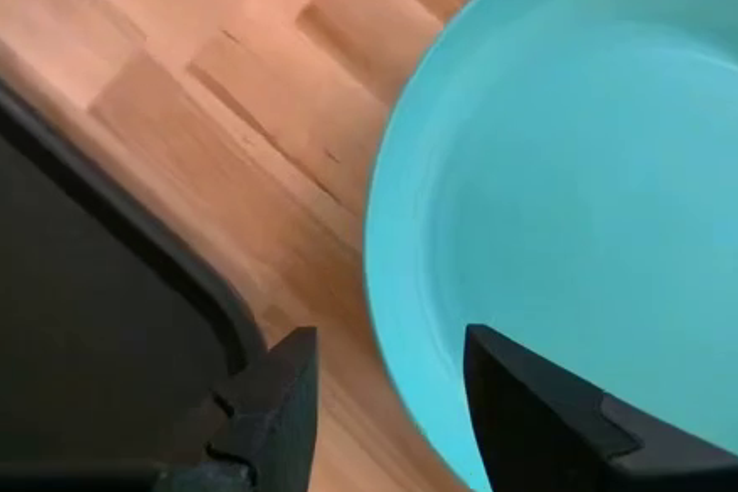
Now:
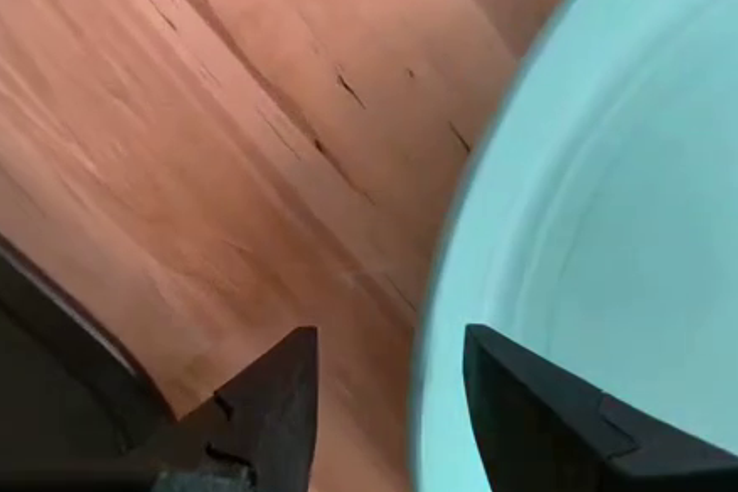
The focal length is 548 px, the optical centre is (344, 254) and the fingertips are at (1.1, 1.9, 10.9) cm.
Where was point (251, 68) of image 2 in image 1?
[280, 151]
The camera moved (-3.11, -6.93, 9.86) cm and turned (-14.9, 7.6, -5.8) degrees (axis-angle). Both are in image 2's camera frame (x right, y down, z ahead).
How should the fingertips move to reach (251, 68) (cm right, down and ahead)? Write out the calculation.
Same point in image 1: (280, 151)
Lens distortion: small
Corrected for the turn = (280, 151) rotated by (14.9, -7.6, 5.8) degrees = (215, -24)
Disparity in y = -24 - 68 = -92 px
Pixels from centre = -24 - 254 = -278 px
Depth = (focal length * move down - pixels from centre * move ahead) / disparity = (548 * (-6.93) - (-278) * 9.86) / (-92) = (-3797.64 - (-2741.08)) / (-92) = -1056.56 / (-92) = 11.5 cm
Right of the camera = (x - centre x) * depth / focal length = (251 - 344) * 11.5 / 548 = -2.0 cm
Down from the camera = (y - centre y) * depth / focal length = (68 - 254) * 11.5 / 548 = -3.9 cm
From the fingertips = (right, down, depth) - fingertips = (-2.0, -3.9, 11.5) - (1.1, 1.9, 10.9) = (-3.1, -5.8, 0.6) cm
If I closed now, would that point be between the fingertips? no
